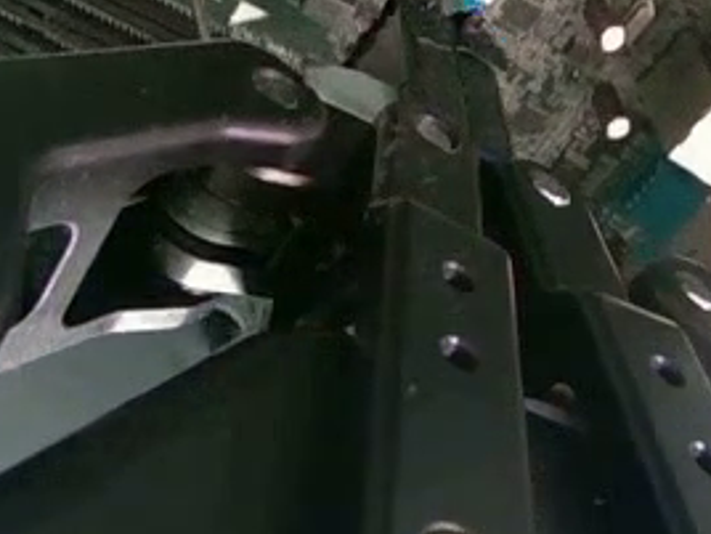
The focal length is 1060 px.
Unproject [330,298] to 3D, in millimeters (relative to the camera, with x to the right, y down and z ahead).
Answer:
(-2, 3, 102)

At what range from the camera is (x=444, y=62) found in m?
0.14

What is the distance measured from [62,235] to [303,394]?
0.03 metres

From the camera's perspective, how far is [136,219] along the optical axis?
107 millimetres

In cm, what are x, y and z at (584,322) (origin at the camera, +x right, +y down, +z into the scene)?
(2.1, 0.5, 9.6)

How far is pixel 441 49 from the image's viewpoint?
0.14m

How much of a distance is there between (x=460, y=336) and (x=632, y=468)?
0.054 feet

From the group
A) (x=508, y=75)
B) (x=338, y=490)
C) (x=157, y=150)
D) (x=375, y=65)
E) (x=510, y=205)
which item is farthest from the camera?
(x=508, y=75)

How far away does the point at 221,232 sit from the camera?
10.8 centimetres

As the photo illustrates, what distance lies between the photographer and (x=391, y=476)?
6.9 centimetres

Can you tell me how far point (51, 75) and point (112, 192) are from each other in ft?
0.04

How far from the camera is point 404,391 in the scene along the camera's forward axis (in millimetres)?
77

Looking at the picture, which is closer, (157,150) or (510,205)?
(157,150)

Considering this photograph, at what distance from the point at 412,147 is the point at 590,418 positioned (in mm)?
37

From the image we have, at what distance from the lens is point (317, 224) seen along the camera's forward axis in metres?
0.11

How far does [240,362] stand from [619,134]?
6.18 inches

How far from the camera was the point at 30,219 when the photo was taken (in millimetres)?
85

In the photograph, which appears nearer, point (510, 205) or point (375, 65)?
point (510, 205)

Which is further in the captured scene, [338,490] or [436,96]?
[436,96]

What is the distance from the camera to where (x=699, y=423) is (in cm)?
8.8

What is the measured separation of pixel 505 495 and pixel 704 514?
0.02m

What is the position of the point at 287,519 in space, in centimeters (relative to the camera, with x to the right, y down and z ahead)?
(-0.4, 1.6, 7.3)

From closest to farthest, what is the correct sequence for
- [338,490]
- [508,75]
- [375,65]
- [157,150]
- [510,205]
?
[338,490] → [157,150] → [510,205] → [375,65] → [508,75]
